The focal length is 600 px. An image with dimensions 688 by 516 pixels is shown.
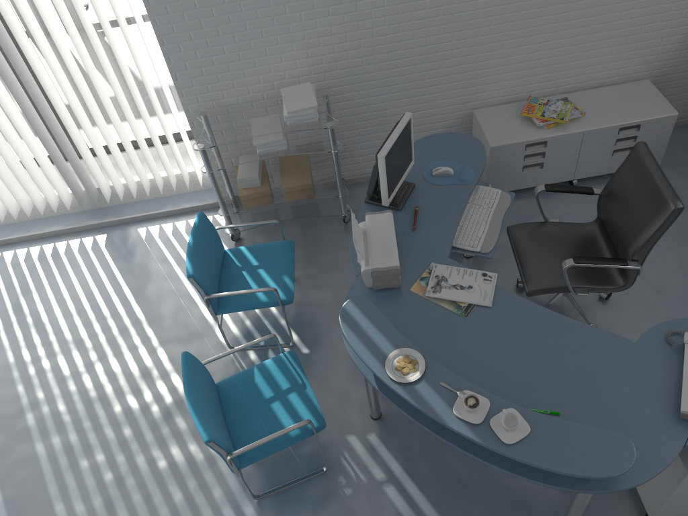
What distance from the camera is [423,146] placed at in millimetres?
3485

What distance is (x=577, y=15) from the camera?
375 centimetres

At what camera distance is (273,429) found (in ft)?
9.15

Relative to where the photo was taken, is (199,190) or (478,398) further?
(199,190)

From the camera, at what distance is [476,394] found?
2.23 metres

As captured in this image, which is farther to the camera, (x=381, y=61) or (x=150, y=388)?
(x=381, y=61)

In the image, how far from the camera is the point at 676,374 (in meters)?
2.35

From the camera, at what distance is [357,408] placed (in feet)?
10.7

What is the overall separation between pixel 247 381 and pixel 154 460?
0.74m

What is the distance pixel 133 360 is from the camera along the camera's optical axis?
3644 mm

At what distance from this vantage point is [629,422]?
2.25 meters

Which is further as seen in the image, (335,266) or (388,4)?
(335,266)

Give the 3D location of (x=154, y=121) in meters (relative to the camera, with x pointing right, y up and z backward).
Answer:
(-1.46, 1.05, -4.59)

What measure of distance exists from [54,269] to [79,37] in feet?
5.32

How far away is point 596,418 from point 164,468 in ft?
7.11

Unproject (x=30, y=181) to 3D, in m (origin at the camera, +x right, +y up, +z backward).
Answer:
(-2.28, 0.55, -4.33)

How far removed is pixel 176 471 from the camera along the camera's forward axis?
3137mm

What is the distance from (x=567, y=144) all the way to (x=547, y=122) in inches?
7.9

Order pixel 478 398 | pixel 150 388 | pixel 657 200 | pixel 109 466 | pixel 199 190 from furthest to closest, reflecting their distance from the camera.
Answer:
pixel 199 190, pixel 150 388, pixel 109 466, pixel 657 200, pixel 478 398

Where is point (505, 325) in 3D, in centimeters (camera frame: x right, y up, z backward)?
(70, -29, -260)

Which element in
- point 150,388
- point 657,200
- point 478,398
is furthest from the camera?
point 150,388

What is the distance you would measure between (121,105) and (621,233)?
3.09m

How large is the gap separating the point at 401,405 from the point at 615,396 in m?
0.83
